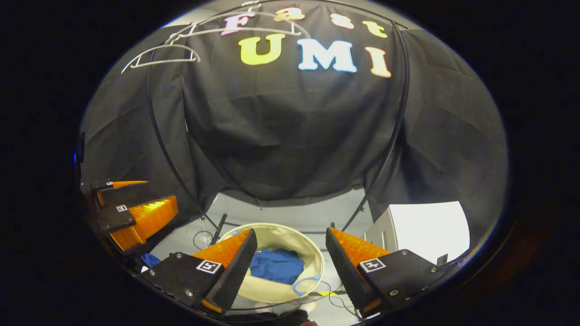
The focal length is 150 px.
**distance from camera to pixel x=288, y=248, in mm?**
Roughly 601 mm

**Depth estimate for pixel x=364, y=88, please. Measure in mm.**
Roughly 694 mm

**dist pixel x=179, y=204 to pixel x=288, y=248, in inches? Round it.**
Roughly 31 in

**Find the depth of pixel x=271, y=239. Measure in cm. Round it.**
Roughly 60 cm

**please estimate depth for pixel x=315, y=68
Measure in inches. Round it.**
Roughly 25 in

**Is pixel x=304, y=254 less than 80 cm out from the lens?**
Yes

